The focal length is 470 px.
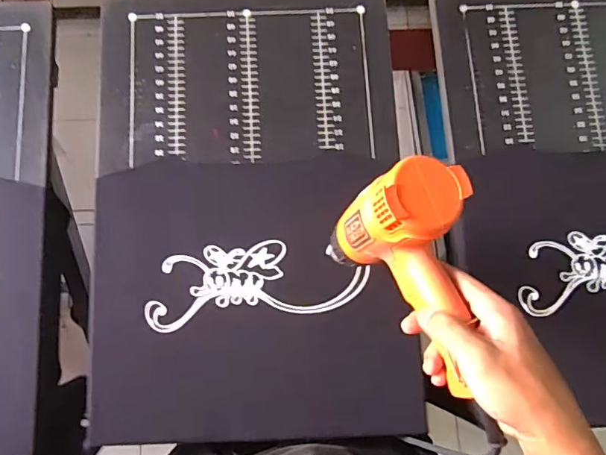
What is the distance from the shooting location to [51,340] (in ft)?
1.852

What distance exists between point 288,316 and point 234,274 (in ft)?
0.282

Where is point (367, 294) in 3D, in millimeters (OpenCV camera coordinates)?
(77, 82, 582)

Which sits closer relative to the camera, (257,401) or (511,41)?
(257,401)

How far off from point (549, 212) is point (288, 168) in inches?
13.66

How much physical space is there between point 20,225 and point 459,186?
0.513 metres

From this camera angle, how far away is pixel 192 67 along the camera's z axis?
0.629m

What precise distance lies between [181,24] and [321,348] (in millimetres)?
480

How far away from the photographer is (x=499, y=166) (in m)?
0.650

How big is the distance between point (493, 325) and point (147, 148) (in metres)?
0.456

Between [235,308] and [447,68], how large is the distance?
1.450ft

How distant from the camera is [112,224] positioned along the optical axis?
0.567 metres

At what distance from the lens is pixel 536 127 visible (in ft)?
2.204

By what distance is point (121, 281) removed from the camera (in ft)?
1.827

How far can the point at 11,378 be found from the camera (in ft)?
1.715

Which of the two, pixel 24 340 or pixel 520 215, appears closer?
pixel 24 340

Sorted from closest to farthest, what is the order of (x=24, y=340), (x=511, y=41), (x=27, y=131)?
(x=24, y=340), (x=27, y=131), (x=511, y=41)

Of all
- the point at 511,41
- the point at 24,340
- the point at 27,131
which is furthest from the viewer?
the point at 511,41

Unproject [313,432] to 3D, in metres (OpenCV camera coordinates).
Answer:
(0.010, 0.242, 0.555)

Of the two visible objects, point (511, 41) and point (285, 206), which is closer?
point (285, 206)

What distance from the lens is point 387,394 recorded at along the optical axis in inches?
22.49

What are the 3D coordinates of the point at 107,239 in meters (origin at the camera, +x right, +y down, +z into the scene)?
(-0.247, 0.015, 0.564)

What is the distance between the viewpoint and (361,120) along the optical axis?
64.1 cm
